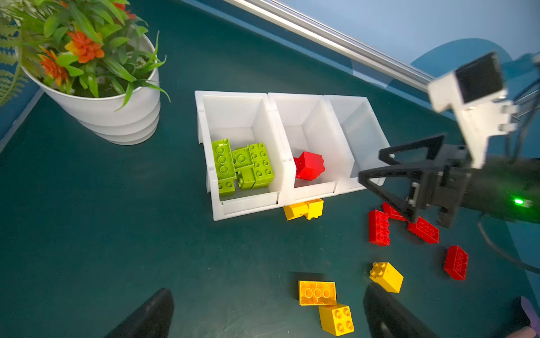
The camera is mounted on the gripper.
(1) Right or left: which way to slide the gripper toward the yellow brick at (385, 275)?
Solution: right
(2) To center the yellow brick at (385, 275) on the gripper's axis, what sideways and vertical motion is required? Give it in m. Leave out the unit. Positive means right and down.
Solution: (0.214, 0.192)
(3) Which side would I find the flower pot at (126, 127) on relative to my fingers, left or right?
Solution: left
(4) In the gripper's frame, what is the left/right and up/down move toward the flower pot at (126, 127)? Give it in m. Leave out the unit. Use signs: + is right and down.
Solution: (-0.184, -0.039)
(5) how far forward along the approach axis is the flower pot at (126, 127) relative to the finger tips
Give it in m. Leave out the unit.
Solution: 0.201
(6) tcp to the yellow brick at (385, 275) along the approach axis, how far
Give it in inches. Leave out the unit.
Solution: 6.6
